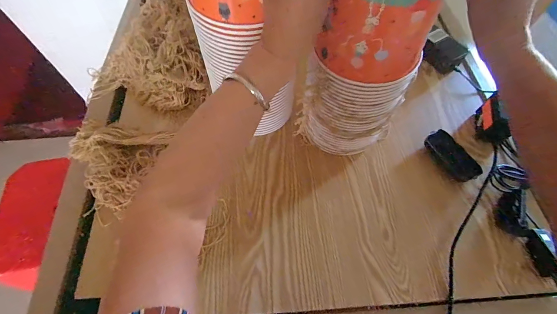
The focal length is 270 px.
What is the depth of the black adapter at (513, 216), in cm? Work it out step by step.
Opposite edges: (516, 189), (516, 236)
Real span ≈ 8.0 cm
Span in the image = 236 - 189 = 47 px
Depth = focal length × real span / span in the image = 270 × 8.0 / 47 = 46.0 cm
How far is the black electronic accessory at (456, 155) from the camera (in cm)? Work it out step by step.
Opposite edges: (429, 134), (472, 179)
Real span ≈ 12.1 cm
Span in the image = √((472 - 429)² + (179 - 134)²) = 62 px
Depth = focal length × real span / span in the image = 270 × 12.1 / 62 = 52.7 cm
